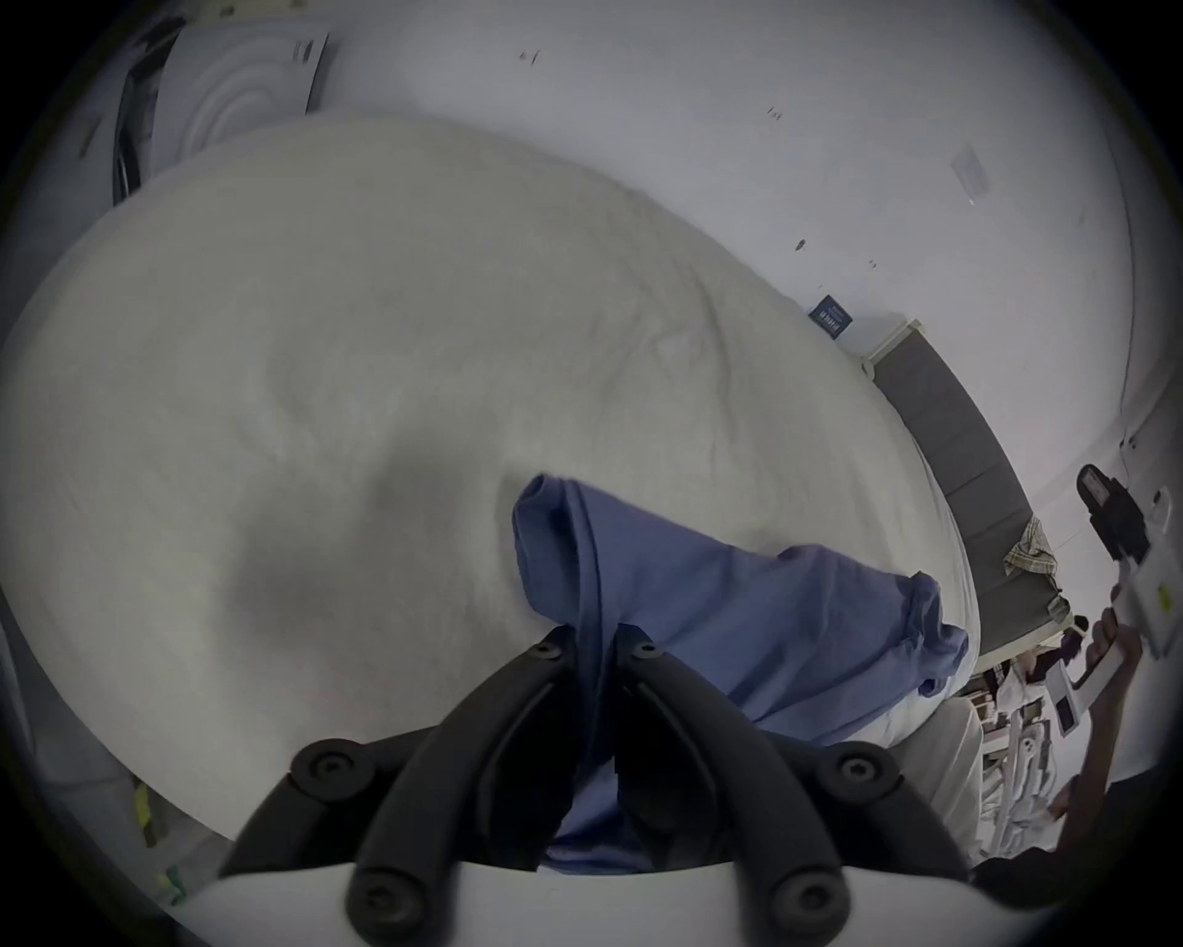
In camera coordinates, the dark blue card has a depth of 40.7 inches.
